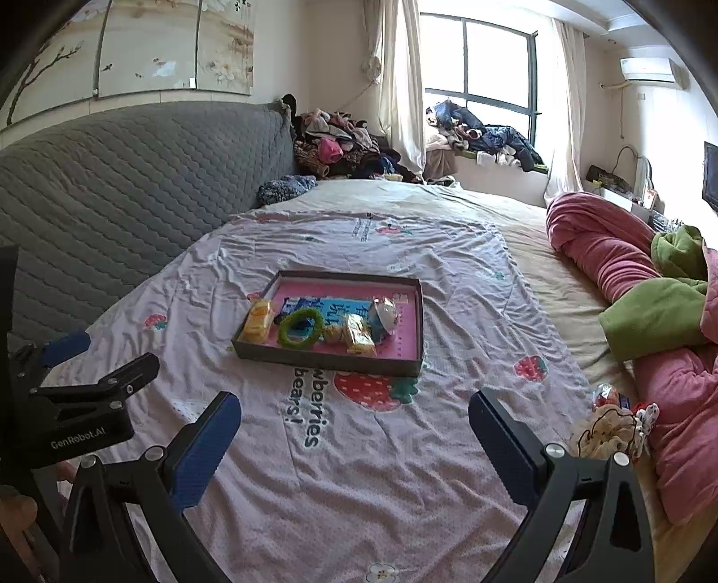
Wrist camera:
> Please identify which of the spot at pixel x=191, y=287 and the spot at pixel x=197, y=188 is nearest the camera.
The spot at pixel x=191, y=287
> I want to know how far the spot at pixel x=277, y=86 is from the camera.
About 156.0 cm
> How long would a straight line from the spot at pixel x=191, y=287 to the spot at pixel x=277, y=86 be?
About 199.4 cm
